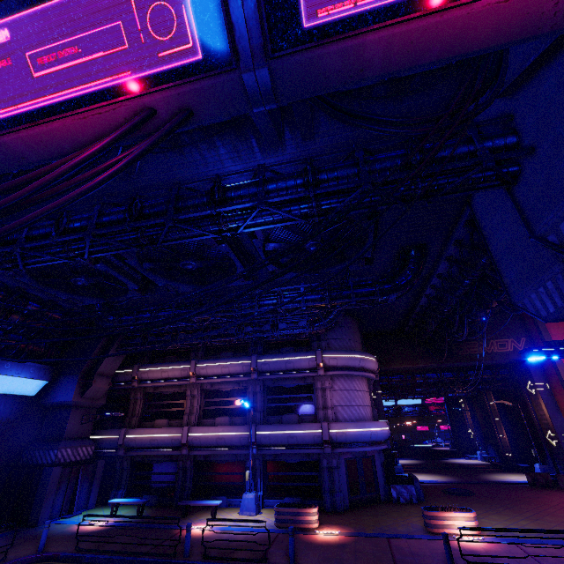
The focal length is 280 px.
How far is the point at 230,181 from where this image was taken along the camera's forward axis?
34.1 ft

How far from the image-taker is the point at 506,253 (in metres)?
9.62

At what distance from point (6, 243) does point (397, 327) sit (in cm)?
2744

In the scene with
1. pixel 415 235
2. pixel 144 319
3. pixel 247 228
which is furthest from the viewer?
pixel 144 319

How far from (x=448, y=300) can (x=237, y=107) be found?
16.9 metres

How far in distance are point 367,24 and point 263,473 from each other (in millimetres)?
22055

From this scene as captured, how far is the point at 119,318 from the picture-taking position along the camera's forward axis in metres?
16.8

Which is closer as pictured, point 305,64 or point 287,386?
point 305,64

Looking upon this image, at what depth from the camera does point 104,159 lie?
940 centimetres

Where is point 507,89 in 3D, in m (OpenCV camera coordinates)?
(4.59, -3.93, 5.75)

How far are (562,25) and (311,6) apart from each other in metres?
2.69

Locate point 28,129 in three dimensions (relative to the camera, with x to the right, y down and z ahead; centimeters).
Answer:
(-351, -212, 391)

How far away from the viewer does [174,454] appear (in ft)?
64.5

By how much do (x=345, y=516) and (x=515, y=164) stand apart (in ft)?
60.0

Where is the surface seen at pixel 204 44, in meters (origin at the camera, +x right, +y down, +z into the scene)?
(-0.91, -2.81, 3.34)

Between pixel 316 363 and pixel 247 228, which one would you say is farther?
pixel 316 363

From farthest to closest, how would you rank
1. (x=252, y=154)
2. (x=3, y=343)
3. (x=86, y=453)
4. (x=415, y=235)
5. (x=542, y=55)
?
(x=86, y=453), (x=415, y=235), (x=252, y=154), (x=542, y=55), (x=3, y=343)

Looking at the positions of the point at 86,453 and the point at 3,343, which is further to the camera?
the point at 86,453

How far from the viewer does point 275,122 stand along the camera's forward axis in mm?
7410

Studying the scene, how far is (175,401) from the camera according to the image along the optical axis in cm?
2216

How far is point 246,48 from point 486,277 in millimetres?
16394

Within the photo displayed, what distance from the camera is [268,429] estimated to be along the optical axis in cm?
1870

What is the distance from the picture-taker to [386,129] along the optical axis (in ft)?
13.9
